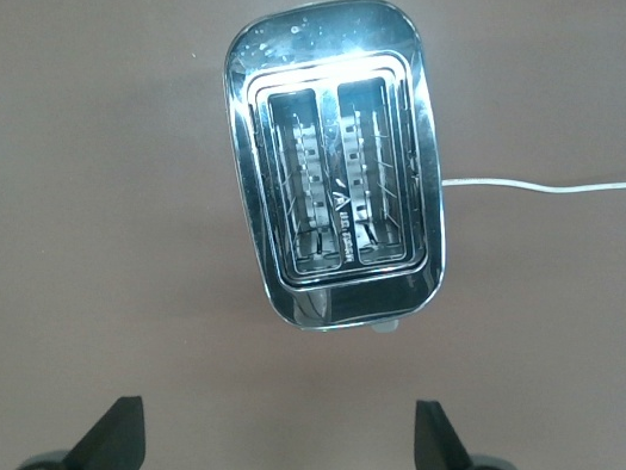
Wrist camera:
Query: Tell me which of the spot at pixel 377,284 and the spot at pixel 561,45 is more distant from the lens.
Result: spot at pixel 561,45
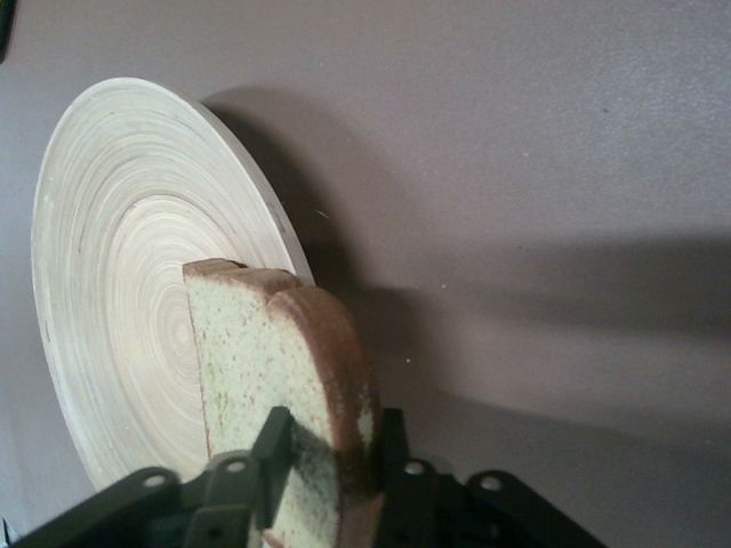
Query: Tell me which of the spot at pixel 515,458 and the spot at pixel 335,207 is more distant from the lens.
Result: spot at pixel 335,207
